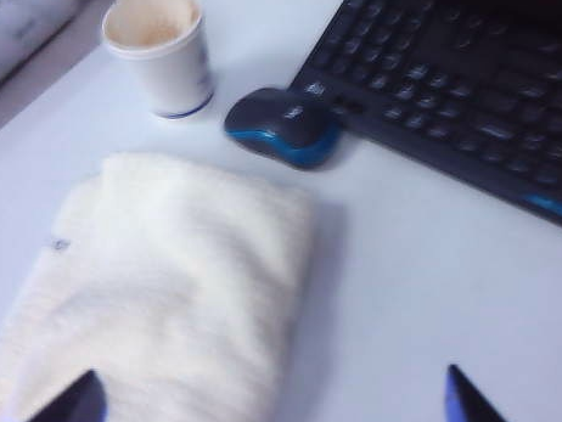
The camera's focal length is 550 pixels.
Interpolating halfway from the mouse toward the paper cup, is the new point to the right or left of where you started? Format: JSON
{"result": "left"}
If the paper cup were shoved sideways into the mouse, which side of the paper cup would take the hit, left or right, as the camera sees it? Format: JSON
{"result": "right"}
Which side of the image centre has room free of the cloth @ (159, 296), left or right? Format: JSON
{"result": "right"}
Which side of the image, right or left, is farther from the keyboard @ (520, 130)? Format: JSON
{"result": "left"}
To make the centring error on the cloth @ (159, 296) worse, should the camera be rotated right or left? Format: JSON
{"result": "right"}
